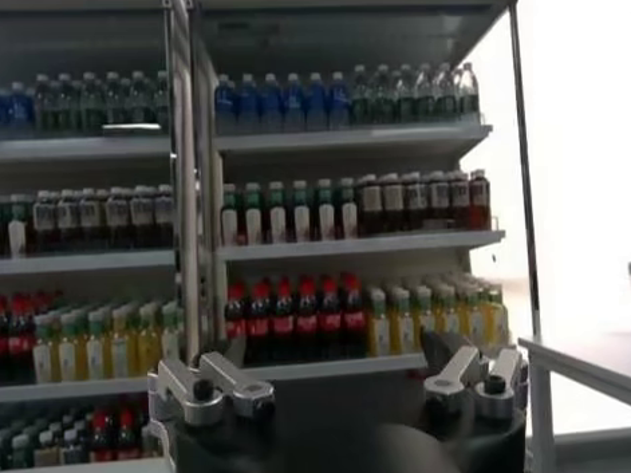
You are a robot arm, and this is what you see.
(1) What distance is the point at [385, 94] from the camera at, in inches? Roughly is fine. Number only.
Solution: 56
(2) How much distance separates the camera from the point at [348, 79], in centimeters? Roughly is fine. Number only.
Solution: 145
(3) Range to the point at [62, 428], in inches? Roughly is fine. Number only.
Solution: 52
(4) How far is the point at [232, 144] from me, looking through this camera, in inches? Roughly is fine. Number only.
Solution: 54
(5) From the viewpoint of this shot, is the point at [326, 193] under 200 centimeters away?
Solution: yes
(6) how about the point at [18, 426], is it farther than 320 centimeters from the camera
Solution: no
